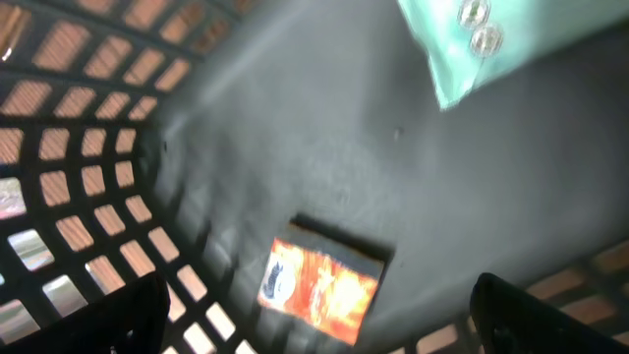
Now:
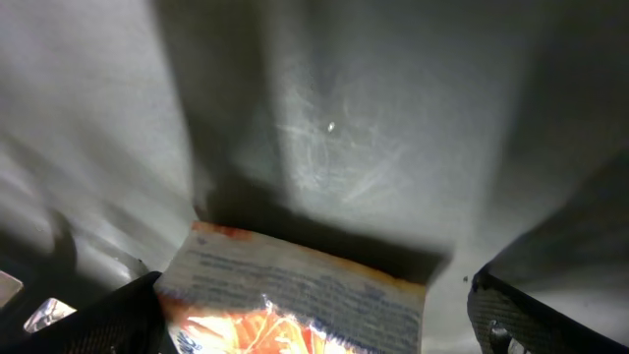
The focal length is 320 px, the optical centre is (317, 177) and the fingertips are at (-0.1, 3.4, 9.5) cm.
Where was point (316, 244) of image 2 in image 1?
[339, 240]
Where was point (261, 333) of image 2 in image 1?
[312, 266]
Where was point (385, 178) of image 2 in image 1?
[369, 209]
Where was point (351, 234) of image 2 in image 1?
[353, 238]
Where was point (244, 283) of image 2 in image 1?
[310, 243]
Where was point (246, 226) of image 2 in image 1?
[309, 228]
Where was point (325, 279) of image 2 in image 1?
[342, 250]
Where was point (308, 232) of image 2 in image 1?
[335, 235]
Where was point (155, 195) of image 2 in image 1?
[265, 217]
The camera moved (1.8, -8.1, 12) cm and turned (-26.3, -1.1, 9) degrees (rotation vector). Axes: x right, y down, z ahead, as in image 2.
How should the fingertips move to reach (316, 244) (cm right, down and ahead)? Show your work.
Same point in image 1: (339, 240)
Lens distortion: small
With the camera's turn undone = (339, 240) rotated by (26.3, 1.1, -9) degrees = (344, 86)
Shift in y = 86 - 244 = -158 px
Pixels from centre = 86 - 177 = -91 px
Depth = (focal length * move down - pixels from centre * move ahead) / shift = (320 * (-8.1) - (-91) * 12) / (-158) = (-2592 - (-1092)) / (-158) = -1500 / (-158) = 9.5 cm
Right of the camera = (x - centre x) * depth / focal length = (316 - 317) * 9.5 / 320 = 0.0 cm
Down from the camera = (y - centre y) * depth / focal length = (244 - 177) * 9.5 / 320 = 2.0 cm
From the fingertips = (right, down, depth) - fingertips = (0.0, 2.0, 9.5) - (-0.1, 3.4, 9.5) = (0.1, -1.4, 0.0) cm
If I closed now, would that point be between the fingertips? maybe
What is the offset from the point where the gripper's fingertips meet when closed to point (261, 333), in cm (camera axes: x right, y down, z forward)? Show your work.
Same point in image 1: (312, 266)
Lens distortion: small
With the camera's turn undone = (312, 266) rotated by (26.3, 1.1, -9) degrees = (320, 116)
Shift in y = 116 - 333 = -217 px
Pixels from centre = 116 - 177 = -61 px
Depth = (focal length * move down - pixels from centre * move ahead) / shift = (320 * (-8.1) - (-61) * 12) / (-217) = (-2592 - (-732)) / (-217) = -1860 / (-217) = 8.6 cm
Right of the camera = (x - centre x) * depth / focal length = (261 - 317) * 8.6 / 320 = -1.5 cm
Down from the camera = (y - centre y) * depth / focal length = (333 - 177) * 8.6 / 320 = 4.2 cm
From the fingertips = (right, down, depth) - fingertips = (-1.5, 4.2, 8.6) - (-0.1, 3.4, 9.5) = (-1.4, 0.8, -0.9) cm
If I closed now, would that point be between the fingertips? yes
